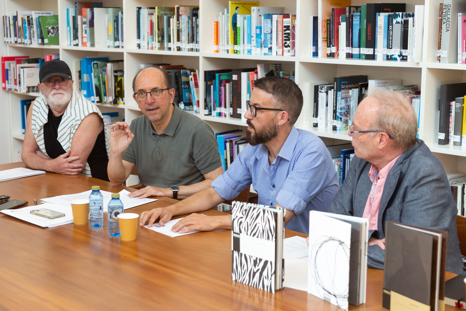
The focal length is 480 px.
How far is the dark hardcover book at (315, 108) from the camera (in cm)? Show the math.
Opposite edges: (316, 84), (315, 127)
Real size ~ 24.9 cm
Size in the image = sqrt((316 - 315)**2 + (127 - 84)**2) = 43 px
Depth = focal length * real size / size in the image = 480 * 24.9 / 43 = 278.0 cm
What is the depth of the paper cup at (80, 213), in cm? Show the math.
Opposite edges: (80, 199), (80, 225)
Real size ~ 9.5 cm
Size in the image = 225 - 199 = 26 px
Depth = focal length * real size / size in the image = 480 * 9.5 / 26 = 175.4 cm
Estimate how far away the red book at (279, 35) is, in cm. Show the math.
Opposite edges: (280, 14), (280, 56)
Real size ~ 24.9 cm
Size in the image = 56 - 14 = 42 px
Depth = focal length * real size / size in the image = 480 * 24.9 / 42 = 284.6 cm
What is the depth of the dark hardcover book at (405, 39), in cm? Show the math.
Opposite edges: (406, 18), (404, 60)
Real size ~ 21.2 cm
Size in the image = sqrt((406 - 404)**2 + (60 - 18)**2) = 42 px
Depth = focal length * real size / size in the image = 480 * 21.2 / 42 = 242.3 cm
